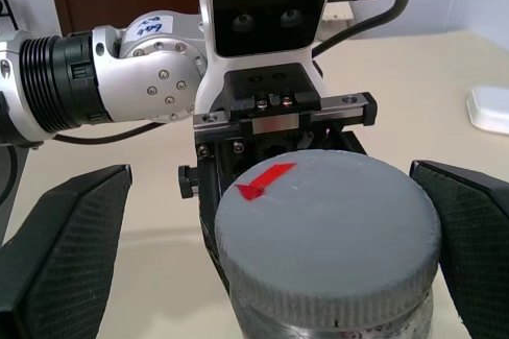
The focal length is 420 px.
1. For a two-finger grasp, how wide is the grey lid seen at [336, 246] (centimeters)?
About 4.3 cm.
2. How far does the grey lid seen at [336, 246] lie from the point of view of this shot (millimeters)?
Maybe 74 mm.
